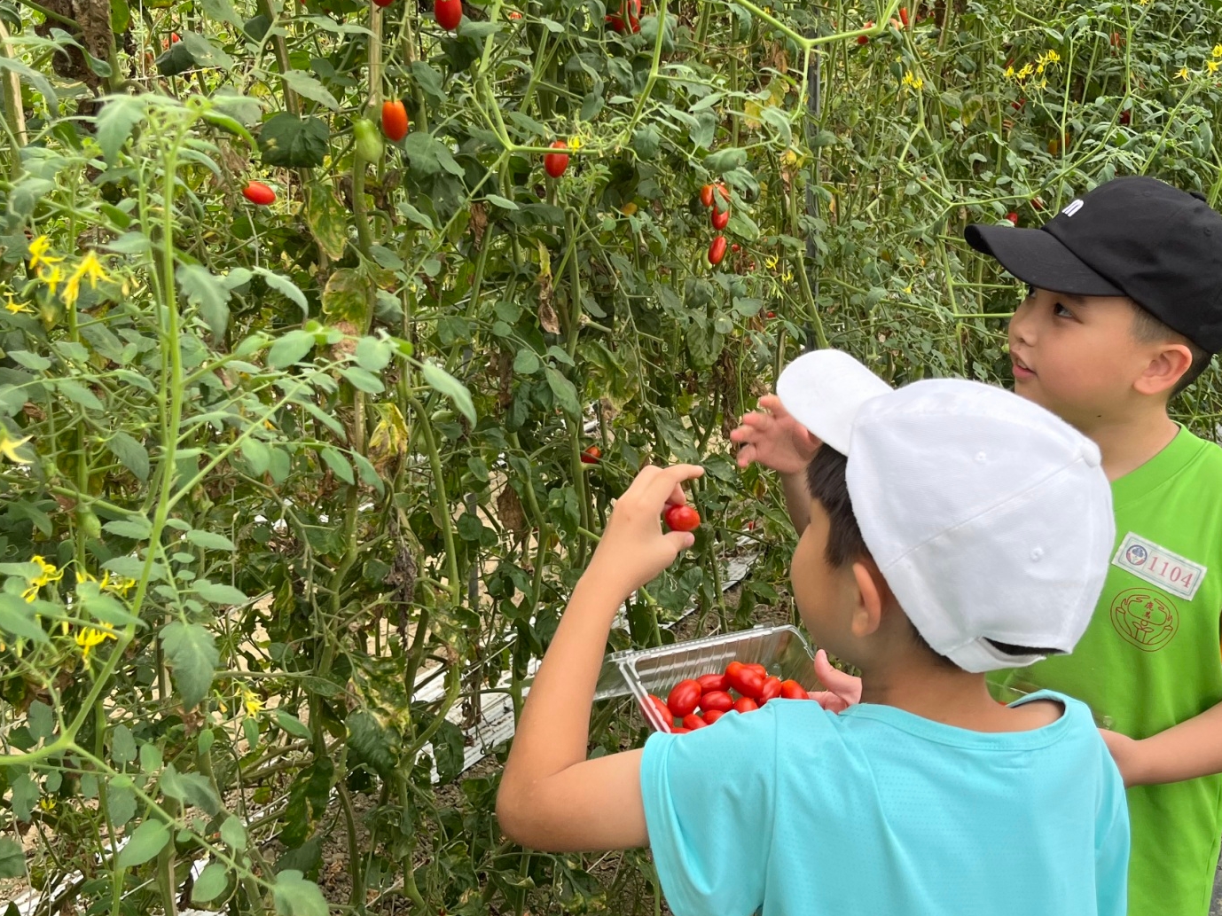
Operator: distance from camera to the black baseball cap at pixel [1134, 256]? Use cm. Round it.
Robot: 159 centimetres.
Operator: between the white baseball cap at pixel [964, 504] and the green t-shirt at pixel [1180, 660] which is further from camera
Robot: The green t-shirt.
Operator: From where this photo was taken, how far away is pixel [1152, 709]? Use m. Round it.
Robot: 1.60 metres.
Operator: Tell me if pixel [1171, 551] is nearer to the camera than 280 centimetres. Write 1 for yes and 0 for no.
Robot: 1
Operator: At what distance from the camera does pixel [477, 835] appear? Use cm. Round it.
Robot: 174 centimetres.
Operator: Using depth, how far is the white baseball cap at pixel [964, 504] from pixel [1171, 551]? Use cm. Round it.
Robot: 45 centimetres.
